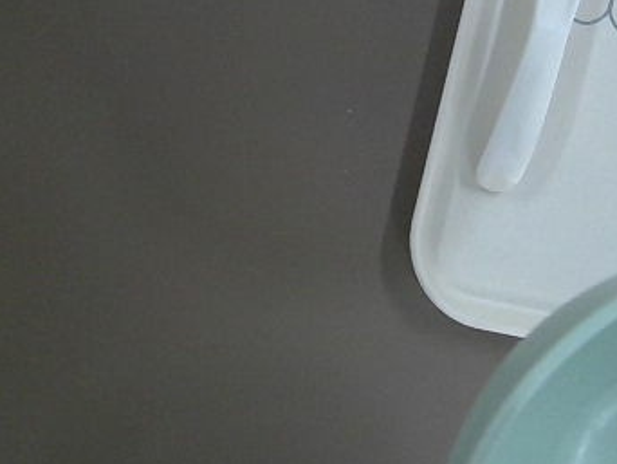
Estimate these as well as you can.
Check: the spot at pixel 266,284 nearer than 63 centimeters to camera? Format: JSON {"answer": true}
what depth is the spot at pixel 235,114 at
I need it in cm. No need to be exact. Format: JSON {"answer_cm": 31}
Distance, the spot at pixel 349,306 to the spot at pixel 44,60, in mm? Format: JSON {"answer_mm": 142}
